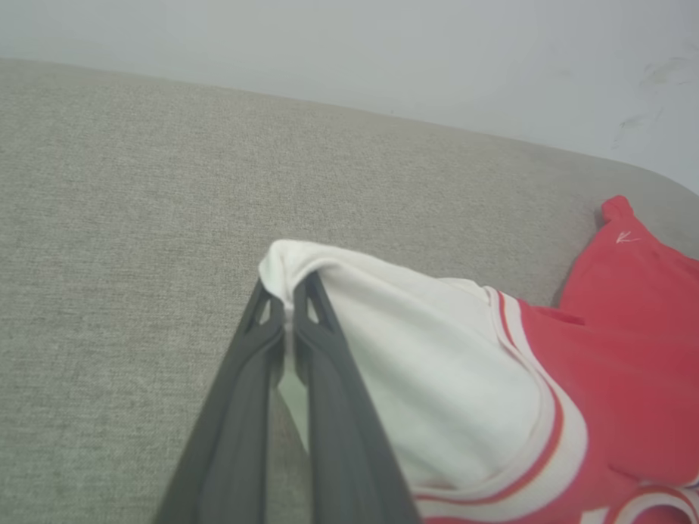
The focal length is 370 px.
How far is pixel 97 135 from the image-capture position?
0.789 feet

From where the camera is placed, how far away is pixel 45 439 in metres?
0.12

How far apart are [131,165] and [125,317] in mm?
121

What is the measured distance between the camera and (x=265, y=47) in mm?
511

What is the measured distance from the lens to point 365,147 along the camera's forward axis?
34.5 cm

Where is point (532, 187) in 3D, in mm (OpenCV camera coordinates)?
(176, -73, 376)

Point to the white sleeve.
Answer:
(426, 352)

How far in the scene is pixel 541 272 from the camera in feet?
0.91

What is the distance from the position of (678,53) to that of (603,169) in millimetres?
404

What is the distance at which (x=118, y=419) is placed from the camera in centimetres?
13.4

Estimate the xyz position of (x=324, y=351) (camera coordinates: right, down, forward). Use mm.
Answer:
(-5, 18, 76)

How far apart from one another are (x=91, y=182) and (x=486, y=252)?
0.27m

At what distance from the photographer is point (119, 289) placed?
16.7 cm

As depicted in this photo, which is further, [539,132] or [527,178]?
[539,132]

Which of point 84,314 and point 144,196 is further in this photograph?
point 144,196

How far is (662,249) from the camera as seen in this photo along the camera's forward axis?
337mm

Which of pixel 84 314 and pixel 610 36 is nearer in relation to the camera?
pixel 84 314

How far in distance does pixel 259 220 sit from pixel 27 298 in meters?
0.13
